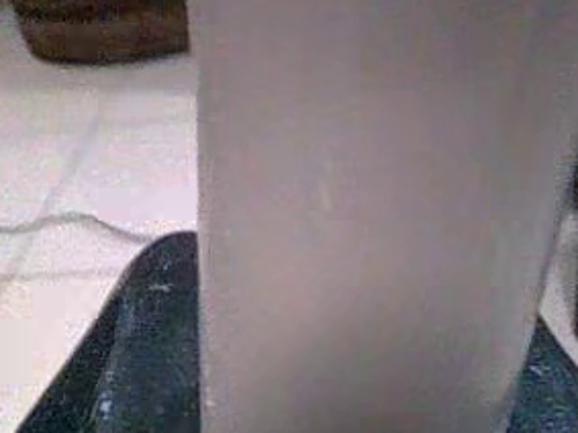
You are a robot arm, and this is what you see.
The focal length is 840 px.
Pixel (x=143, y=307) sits 7.2 cm from the camera.
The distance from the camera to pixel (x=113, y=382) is 6.4 cm.
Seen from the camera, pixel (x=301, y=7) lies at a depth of 5.1 cm.
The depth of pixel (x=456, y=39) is 5.0 cm.
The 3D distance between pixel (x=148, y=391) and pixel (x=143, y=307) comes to 1.1 cm.
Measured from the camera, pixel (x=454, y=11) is 4.9 cm away.
